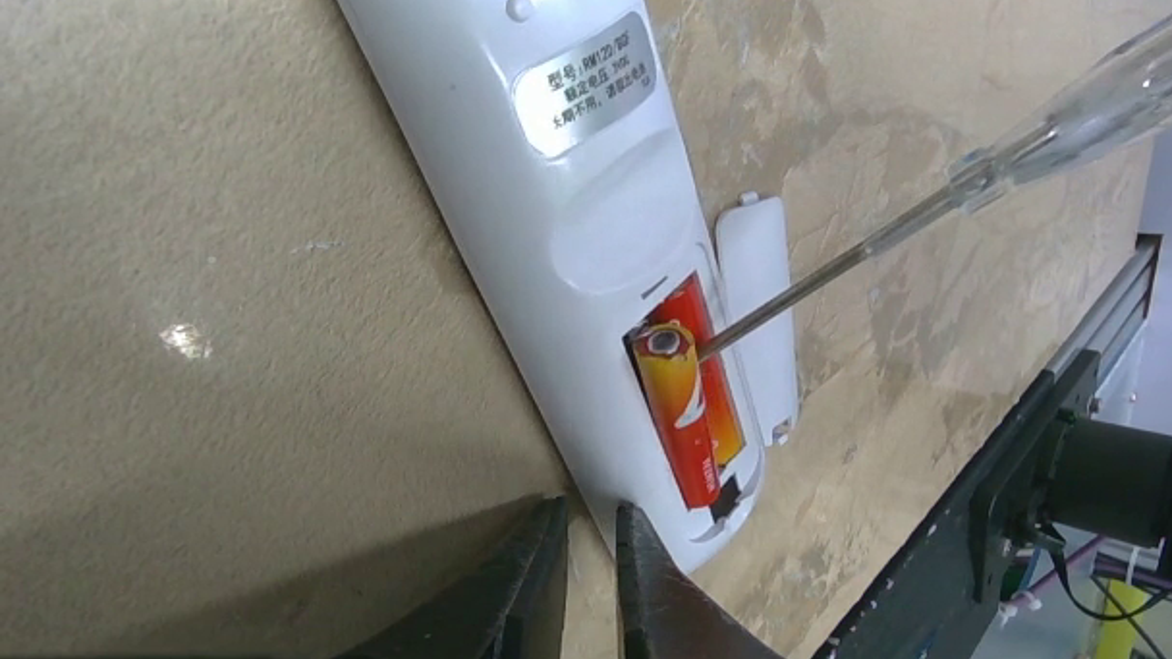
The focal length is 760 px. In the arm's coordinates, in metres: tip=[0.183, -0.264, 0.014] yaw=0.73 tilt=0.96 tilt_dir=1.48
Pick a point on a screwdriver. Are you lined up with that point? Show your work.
Screwdriver: pixel (1169, 72)
Going straight down, the gripper lands at: (584, 521)
Gap right in the picture: about 0.034 m
Gap up in the picture: about 0.078 m
Picture right, in the arm's axes = (cos(yaw), sin(yaw)) = (cos(0.73), sin(0.73)) = (0.745, 0.667)
Picture up, in the arm's axes = (-sin(yaw), cos(yaw)) = (-0.667, 0.745)
Move = gap right * picture right + gap up * picture up = 0.034 * (0.745, 0.667) + 0.078 * (-0.667, 0.745) = (-0.027, 0.081) m
New position = tip + move = (0.183, -0.264) + (-0.027, 0.081) = (0.156, -0.183) m
Distance to move = sqrt((-0.027)^2 + 0.081^2) = 0.085 m
Lined up (within 0.02 m)? 0.085 >= 0.02, so no
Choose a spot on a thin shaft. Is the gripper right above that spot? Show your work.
Thin shaft: pixel (740, 333)
Going straight down, the gripper lands at: (584, 521)
Gap right in the picture: about 0.026 m
Gap up in the picture: about 0.036 m
Picture right, in the arm's axes = (cos(yaw), sin(yaw)) = (cos(0.73), sin(0.73)) = (0.745, 0.667)
Picture up, in the arm's axes = (-sin(yaw), cos(yaw)) = (-0.667, 0.745)
Move = gap right * picture right + gap up * picture up = 0.026 * (0.745, 0.667) + 0.036 * (-0.667, 0.745) = (-0.005, 0.044) m
New position = tip + move = (0.183, -0.264) + (-0.005, 0.044) = (0.178, -0.220) m
Distance to move = sqrt((-0.005)^2 + 0.044^2) = 0.044 m
Lined up (within 0.02 m)? 0.044 >= 0.02, so no
